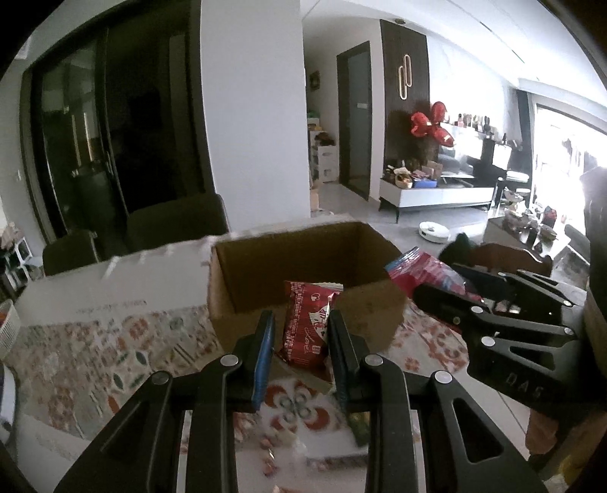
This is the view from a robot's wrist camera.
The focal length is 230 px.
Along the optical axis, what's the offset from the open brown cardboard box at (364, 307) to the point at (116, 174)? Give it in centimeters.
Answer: 86.8 centimeters
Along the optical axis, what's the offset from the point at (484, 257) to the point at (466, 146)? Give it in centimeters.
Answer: 190.5 centimeters
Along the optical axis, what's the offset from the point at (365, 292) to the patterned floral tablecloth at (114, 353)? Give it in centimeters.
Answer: 8.0 centimeters
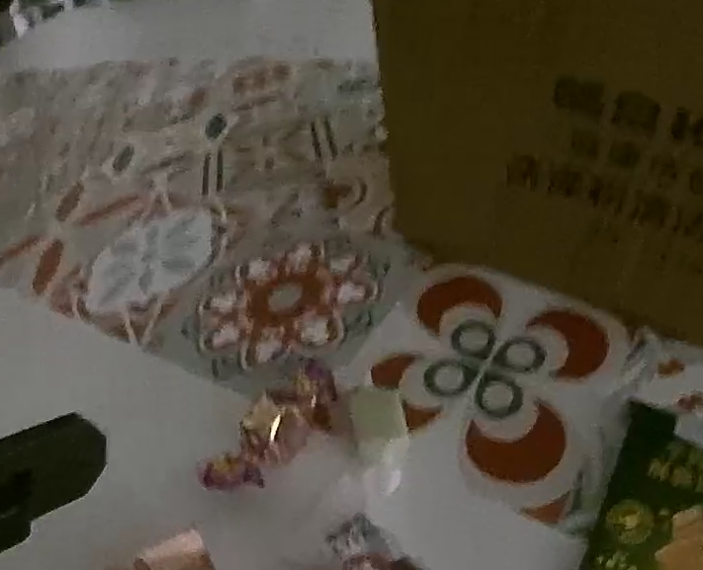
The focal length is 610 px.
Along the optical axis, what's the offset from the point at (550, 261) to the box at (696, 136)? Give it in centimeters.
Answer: -7.0 centimeters
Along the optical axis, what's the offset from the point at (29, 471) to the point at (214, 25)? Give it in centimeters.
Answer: 53.1 centimeters
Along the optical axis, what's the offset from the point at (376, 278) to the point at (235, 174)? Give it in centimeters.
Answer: 9.0 centimeters
